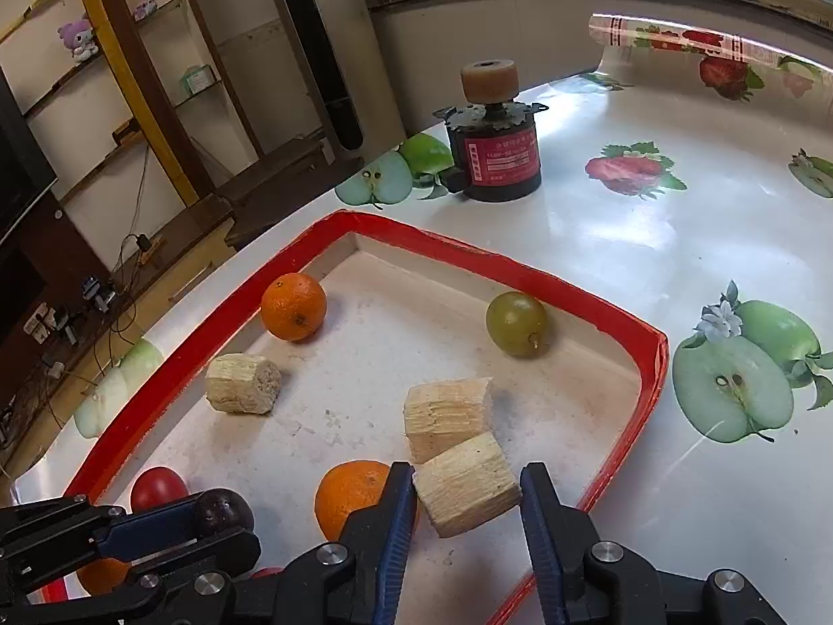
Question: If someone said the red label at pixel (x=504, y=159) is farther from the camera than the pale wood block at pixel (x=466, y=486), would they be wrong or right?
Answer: right

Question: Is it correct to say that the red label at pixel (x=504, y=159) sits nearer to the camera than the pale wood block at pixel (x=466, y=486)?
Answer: no

